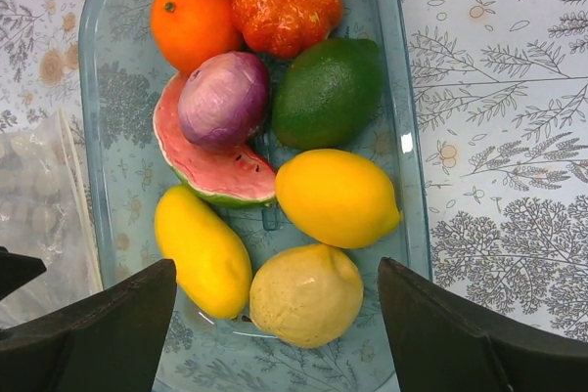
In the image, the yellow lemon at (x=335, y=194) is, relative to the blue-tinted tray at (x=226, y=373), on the right.
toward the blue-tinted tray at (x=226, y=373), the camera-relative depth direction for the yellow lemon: farther
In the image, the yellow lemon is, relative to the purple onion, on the right.
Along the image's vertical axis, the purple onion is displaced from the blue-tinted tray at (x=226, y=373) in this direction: up.
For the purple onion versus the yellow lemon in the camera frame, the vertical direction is up.
